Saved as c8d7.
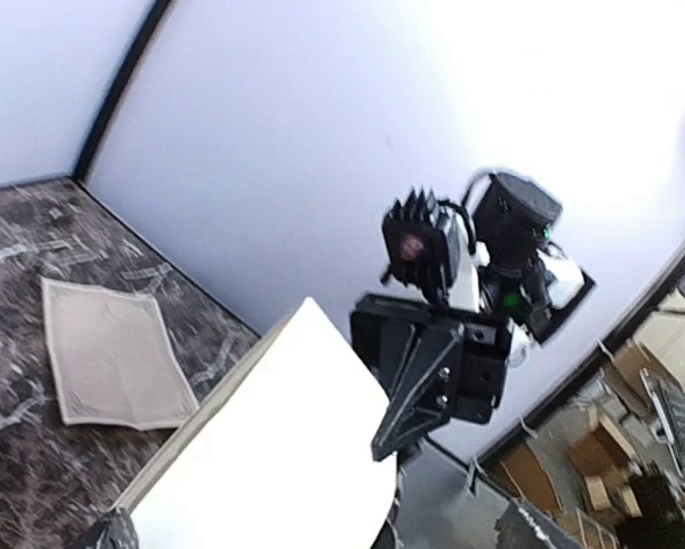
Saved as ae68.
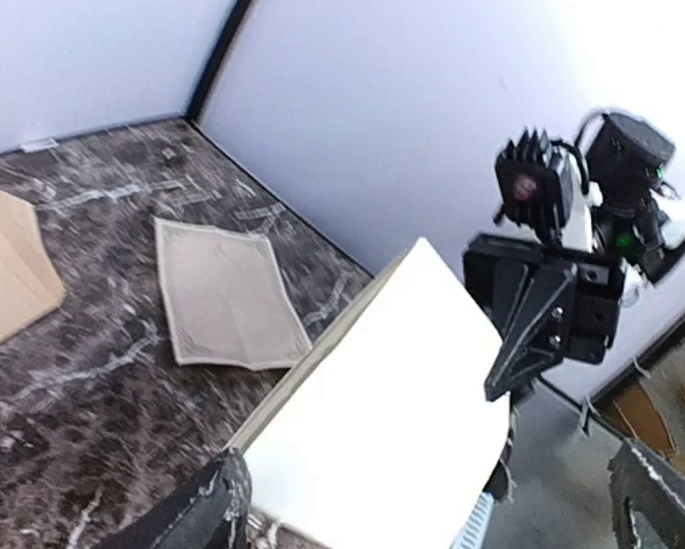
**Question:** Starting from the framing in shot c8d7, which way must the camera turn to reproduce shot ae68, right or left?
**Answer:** Left

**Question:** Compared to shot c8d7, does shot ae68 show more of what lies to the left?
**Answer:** Yes

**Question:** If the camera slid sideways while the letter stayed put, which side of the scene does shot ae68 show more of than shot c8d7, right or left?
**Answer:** Left

